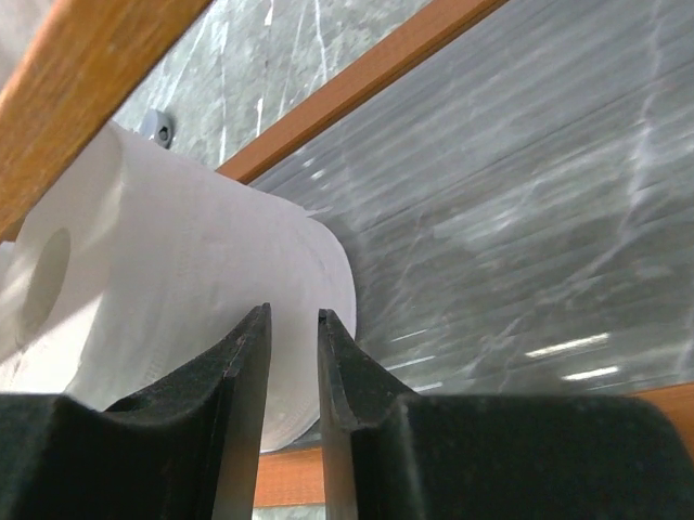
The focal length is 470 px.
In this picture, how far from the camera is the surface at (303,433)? Estimated at 19.4 centimeters.
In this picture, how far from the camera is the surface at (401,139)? Estimated at 22.3 centimeters.
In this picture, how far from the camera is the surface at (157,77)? Estimated at 46.2 centimeters.
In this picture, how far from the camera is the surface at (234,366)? Estimated at 9.2 centimeters.
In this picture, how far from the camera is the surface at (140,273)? Estimated at 12.6 centimeters.
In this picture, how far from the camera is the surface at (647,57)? Estimated at 16.3 centimeters.
